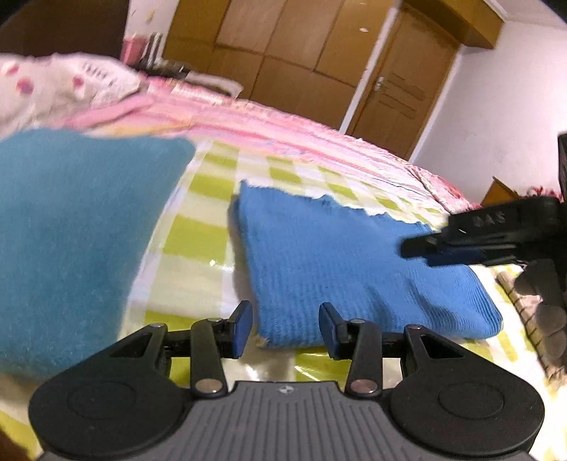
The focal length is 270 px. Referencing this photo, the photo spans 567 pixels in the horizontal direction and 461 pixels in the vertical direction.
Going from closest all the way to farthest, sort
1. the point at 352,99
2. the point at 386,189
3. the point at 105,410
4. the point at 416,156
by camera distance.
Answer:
the point at 105,410
the point at 386,189
the point at 352,99
the point at 416,156

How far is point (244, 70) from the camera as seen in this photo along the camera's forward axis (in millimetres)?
1753

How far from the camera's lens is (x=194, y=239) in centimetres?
23.3

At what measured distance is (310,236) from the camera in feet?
0.87

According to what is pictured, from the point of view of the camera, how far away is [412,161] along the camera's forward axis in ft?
9.55

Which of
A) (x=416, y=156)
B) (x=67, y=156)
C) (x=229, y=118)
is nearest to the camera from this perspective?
(x=67, y=156)

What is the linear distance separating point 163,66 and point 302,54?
1149mm

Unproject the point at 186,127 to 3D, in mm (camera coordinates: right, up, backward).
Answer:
(-239, 288, -561)

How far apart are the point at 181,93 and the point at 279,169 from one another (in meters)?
0.68

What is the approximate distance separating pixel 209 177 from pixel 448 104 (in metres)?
3.26

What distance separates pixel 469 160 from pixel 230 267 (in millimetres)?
2736

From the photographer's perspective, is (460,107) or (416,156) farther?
(416,156)

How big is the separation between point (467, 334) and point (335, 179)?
38.5cm

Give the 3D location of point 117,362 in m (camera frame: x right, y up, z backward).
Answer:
(-0.049, -0.034, -0.060)

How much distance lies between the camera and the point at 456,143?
2.22 meters

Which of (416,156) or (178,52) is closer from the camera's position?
(178,52)

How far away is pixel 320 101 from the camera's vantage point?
1984 millimetres

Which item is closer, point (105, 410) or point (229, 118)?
point (105, 410)

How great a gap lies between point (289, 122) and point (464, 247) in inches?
34.74

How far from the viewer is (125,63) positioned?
2.970 feet

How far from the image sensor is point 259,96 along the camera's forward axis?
191.1 centimetres

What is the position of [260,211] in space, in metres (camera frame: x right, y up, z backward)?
(-0.026, 0.036, -0.269)

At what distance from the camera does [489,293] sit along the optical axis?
374mm
